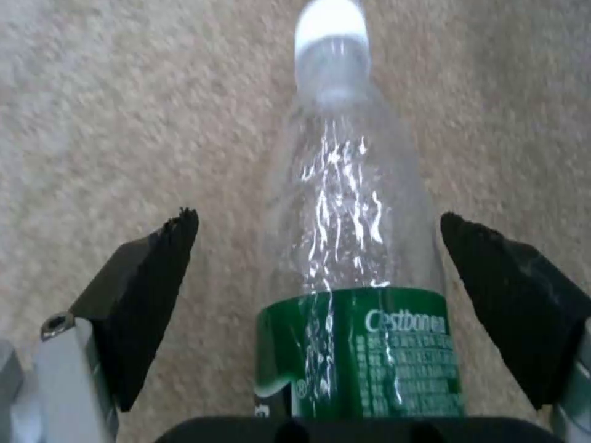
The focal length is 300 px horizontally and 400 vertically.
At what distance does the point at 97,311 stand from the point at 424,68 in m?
0.178

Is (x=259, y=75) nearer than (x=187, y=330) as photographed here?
No

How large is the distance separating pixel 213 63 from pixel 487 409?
177 millimetres

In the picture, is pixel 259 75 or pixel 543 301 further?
pixel 259 75

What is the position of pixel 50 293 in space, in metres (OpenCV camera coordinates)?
(-0.098, 0.021, 0.119)

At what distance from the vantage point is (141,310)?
3.11 inches

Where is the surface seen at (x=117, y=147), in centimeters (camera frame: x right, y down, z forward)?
(-8.3, -2.7, 13.8)

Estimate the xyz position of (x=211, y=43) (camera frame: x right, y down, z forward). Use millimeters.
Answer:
(-45, -72, 159)

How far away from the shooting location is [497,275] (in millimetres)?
93

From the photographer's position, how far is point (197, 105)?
0.148m

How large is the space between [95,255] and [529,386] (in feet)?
0.514

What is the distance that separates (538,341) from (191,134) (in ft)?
0.469

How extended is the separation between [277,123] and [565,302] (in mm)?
120

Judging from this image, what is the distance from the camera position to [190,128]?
145 mm

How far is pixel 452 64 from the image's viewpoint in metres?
0.174

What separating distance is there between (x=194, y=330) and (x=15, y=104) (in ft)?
0.383

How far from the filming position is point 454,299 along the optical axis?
0.137 metres

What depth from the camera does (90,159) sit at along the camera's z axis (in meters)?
0.135

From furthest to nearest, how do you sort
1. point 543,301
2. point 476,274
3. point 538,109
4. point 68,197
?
point 538,109 → point 68,197 → point 476,274 → point 543,301

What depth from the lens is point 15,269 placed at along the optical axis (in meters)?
0.120

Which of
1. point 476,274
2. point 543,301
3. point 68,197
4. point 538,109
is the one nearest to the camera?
point 543,301

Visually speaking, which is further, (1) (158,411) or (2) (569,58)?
(2) (569,58)

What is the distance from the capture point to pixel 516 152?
0.163 meters
